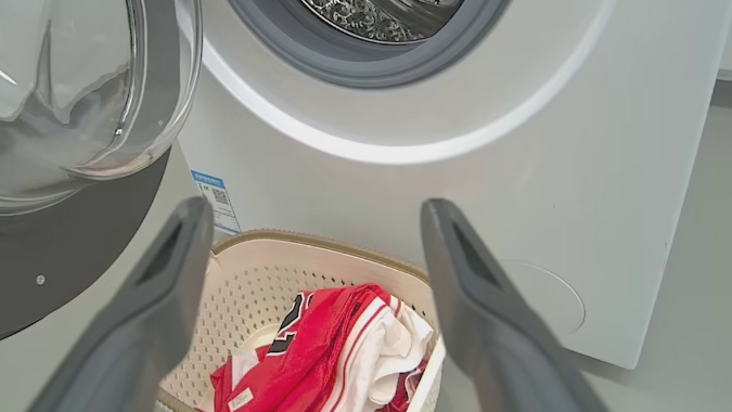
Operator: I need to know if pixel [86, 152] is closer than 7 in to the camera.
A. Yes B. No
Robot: B.
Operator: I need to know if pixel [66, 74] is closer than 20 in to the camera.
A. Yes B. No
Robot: A.
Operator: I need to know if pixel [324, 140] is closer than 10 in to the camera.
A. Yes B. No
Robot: B.
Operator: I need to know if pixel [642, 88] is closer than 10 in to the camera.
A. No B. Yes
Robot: A.
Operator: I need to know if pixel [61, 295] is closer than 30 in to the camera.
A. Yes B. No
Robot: A.
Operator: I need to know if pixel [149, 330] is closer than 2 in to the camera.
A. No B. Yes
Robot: A.
